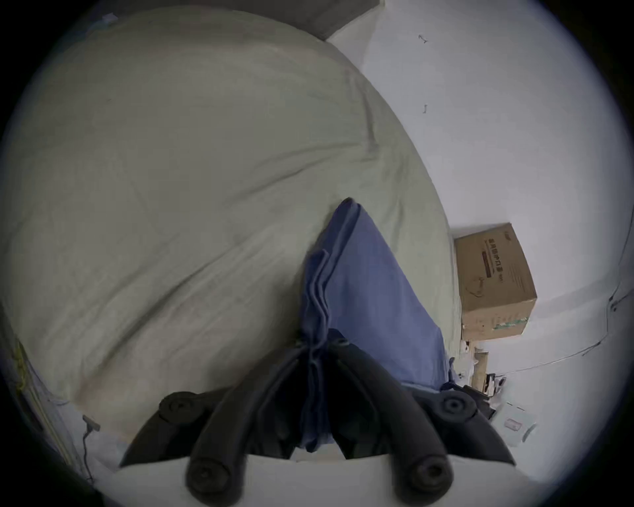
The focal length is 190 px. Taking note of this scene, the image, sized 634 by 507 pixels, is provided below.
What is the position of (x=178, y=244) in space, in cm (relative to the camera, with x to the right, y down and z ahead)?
(-5.6, -0.4, 6.2)

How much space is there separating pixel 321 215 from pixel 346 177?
6.6 cm

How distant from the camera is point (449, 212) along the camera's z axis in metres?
1.029

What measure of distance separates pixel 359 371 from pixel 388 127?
0.560 metres

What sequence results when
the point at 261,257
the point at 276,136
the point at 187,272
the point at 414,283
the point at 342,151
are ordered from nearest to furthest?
1. the point at 187,272
2. the point at 261,257
3. the point at 276,136
4. the point at 342,151
5. the point at 414,283

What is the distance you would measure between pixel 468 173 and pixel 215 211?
124.7 cm

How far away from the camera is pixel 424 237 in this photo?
36.3 cm

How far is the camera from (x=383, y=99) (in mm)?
656

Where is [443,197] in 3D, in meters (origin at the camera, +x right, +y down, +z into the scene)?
(0.791, -0.357, 0.978)

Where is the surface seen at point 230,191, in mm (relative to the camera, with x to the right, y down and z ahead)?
(-43, -31, 84)

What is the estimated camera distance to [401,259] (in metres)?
0.227

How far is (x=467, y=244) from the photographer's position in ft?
3.461

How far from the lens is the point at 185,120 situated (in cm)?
6.8

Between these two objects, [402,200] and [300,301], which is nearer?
[300,301]

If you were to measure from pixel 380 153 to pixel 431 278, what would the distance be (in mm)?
259

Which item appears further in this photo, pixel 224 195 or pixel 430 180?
pixel 430 180

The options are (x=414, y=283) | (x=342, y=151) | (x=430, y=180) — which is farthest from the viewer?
(x=430, y=180)

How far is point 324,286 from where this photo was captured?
11.1cm

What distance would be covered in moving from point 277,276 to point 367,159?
20.5 centimetres

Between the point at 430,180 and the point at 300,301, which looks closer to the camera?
the point at 300,301

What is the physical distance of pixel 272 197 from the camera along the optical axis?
102 millimetres

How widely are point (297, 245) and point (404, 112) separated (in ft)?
3.448

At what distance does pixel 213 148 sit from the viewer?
80 millimetres
